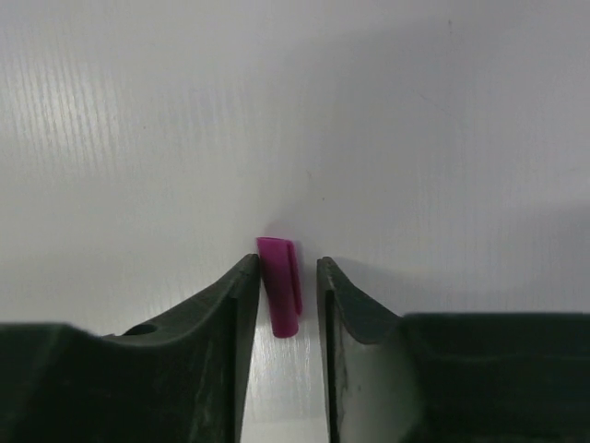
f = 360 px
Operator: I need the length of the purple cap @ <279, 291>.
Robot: 4.2 cm
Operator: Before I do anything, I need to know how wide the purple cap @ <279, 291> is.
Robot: 1.4 cm
